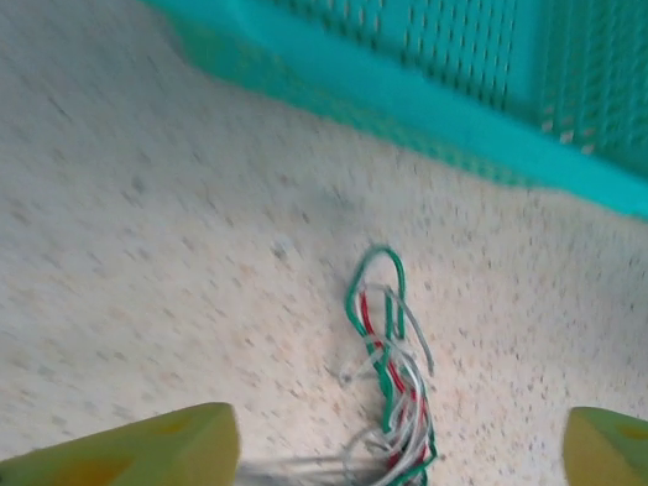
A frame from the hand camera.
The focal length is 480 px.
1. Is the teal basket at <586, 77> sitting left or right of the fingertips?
right
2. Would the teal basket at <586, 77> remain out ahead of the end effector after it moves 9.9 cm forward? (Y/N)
Y
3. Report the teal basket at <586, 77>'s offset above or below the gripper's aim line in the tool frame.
up by 3.8 cm
